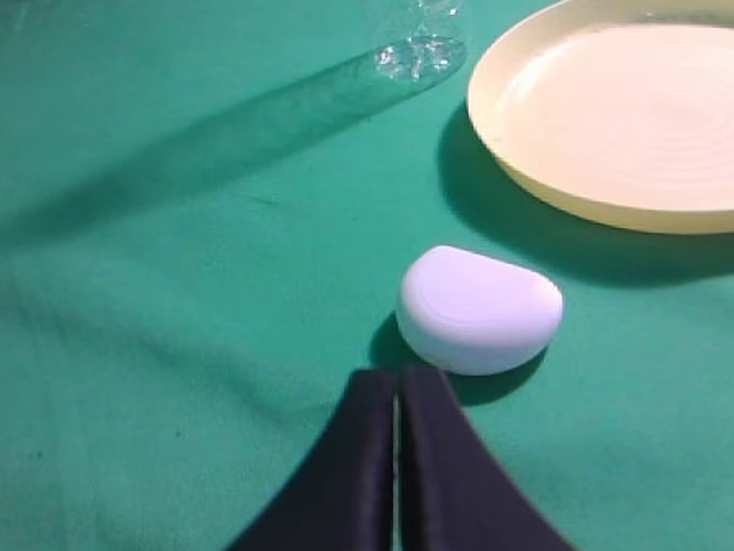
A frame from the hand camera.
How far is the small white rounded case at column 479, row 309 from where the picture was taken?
275 mm
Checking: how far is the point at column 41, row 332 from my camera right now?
373 mm
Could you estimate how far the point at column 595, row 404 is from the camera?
272 mm
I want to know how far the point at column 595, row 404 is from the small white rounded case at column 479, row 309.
49 mm
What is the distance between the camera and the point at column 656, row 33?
402 mm
